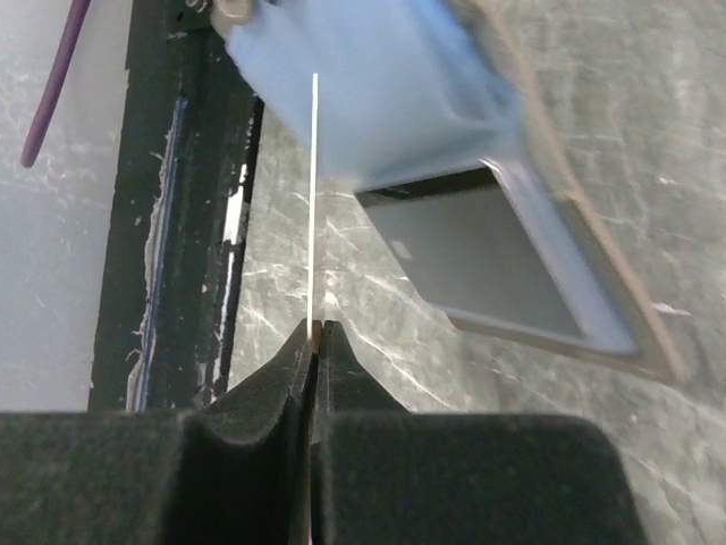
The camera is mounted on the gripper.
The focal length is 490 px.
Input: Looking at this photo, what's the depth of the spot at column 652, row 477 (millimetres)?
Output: 190 millimetres or so.
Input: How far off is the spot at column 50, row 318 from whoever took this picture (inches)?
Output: Roughly 14.6 inches.
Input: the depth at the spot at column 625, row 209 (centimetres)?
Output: 20.0 centimetres.
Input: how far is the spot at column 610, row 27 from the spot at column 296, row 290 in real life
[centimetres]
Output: I get 18.8 centimetres.
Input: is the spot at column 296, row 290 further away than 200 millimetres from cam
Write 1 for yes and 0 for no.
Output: 1
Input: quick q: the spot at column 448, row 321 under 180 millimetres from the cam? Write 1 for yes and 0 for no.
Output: 0
